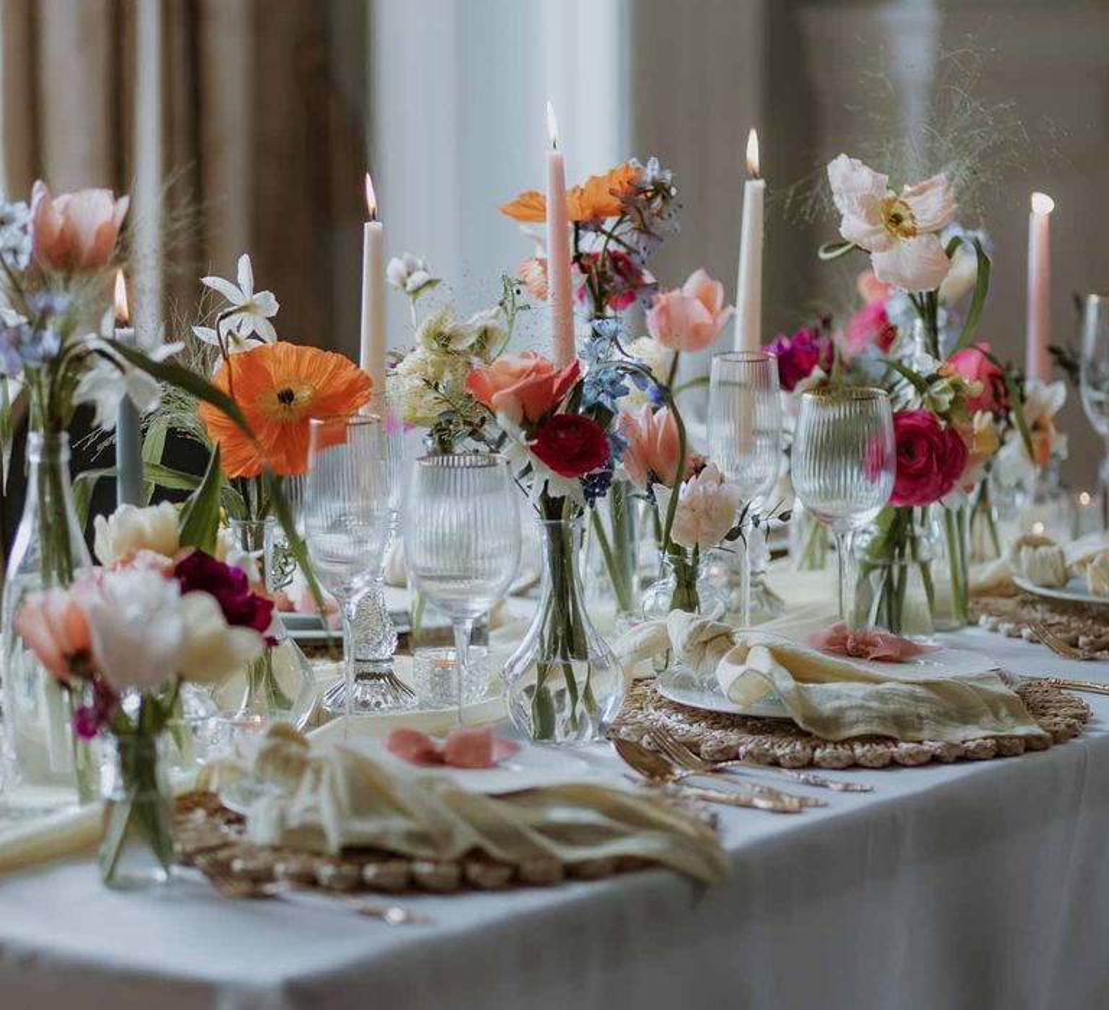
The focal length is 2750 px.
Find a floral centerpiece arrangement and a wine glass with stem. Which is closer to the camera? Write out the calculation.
Floral centerpiece arrangement: pixel (142, 664), depth ~ 172.3 cm
Wine glass with stem: pixel (348, 515), depth ~ 204.2 cm
Depths: 172.3 < 204.2
Closer to the camera: floral centerpiece arrangement
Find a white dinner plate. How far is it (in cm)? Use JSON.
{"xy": [771, 704], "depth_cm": 215.5}
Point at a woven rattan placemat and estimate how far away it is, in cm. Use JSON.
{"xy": [364, 870], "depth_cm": 177.0}
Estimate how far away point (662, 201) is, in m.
2.41
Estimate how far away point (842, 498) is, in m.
2.31
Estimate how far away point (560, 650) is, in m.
2.11
